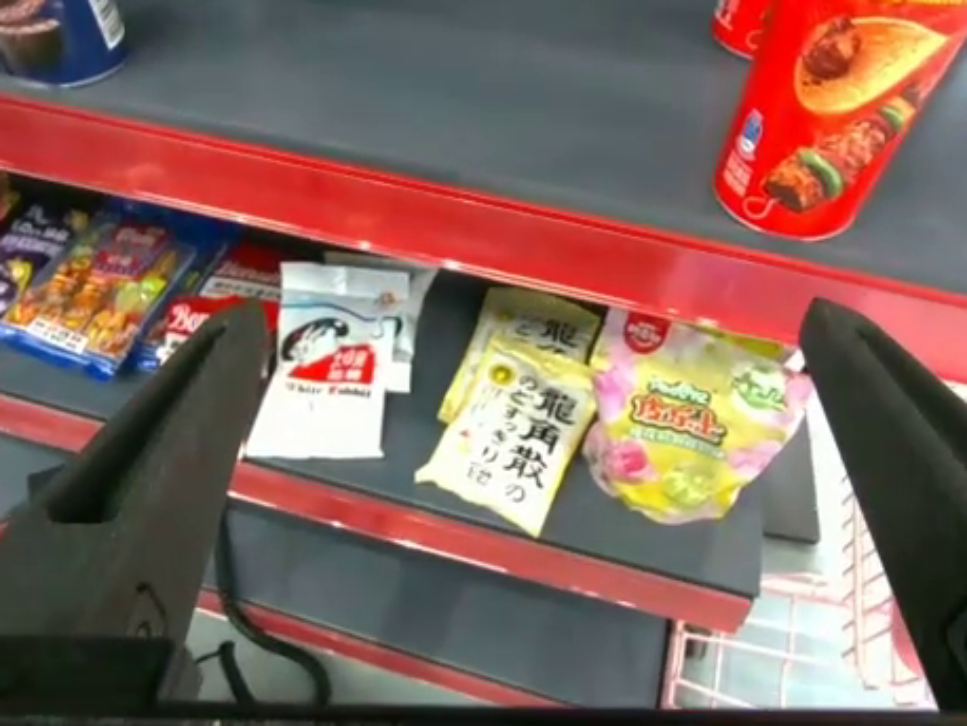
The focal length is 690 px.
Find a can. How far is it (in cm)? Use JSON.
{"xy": [870, 28], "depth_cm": 23.3}
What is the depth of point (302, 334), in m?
0.732
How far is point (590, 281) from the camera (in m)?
0.331
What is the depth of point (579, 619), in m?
1.000
